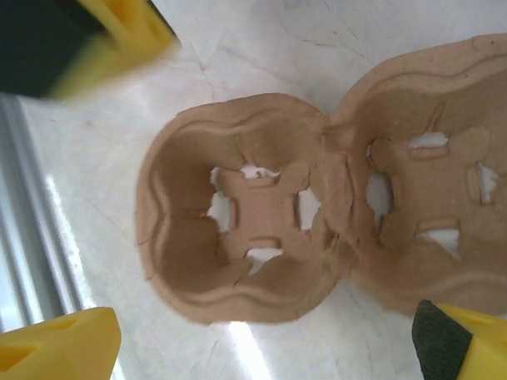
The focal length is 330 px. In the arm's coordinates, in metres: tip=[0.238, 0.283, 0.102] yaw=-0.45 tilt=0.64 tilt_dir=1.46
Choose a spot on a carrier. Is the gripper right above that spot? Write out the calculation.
Carrier: pixel (333, 224)
Spot straight below the gripper: (297, 296)
Error right in the image ≈ 0.017 m
Error up in the image ≈ 0.031 m
Image right, in the arm's axes = (cos(yaw), sin(yaw)) = (cos(-0.45), sin(-0.45)) = (0.900, -0.435)
Image up, in the arm's axes = (-sin(yaw), cos(yaw)) = (0.435, 0.900)
Move = error right × image right + error up × image up = 0.017 × (0.900, -0.435) + 0.031 × (0.435, 0.900) = (0.029, 0.021) m
Target = tip + move = (0.238, 0.283) + (0.029, 0.021) = (0.267, 0.304) m
Length of the move = √(0.029² + 0.021²) = 0.036 m
Lined up (within 0.02 m)? 0.036 ≥ 0.02, so no
